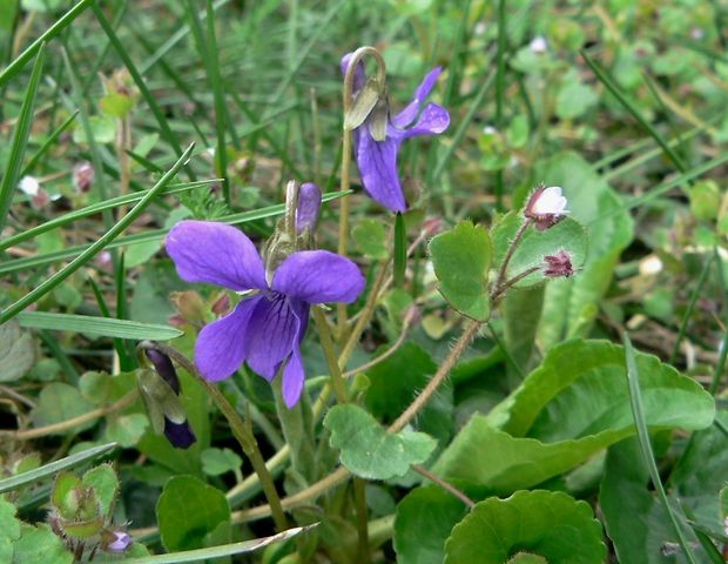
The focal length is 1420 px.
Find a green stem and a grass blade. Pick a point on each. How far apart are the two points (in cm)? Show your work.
Green stem: pixel (238, 435), depth: about 14.8 cm
Grass blade: pixel (98, 326), depth: about 15.0 cm
Difference across the image: about 1.9 cm
Depth difference = 15.0 - 14.8 = 0.2 cm
Total distance = sqrt(difference across the image^2 + depth difference^2) = sqrt(1.9^2 + 0.2^2) = 1.9 cm
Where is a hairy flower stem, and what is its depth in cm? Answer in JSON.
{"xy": [346, 156], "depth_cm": 15.5}
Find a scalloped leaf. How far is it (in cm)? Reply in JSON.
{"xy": [570, 416], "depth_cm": 16.8}
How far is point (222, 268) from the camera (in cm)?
13.4
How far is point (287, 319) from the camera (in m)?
0.143
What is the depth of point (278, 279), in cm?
13.5
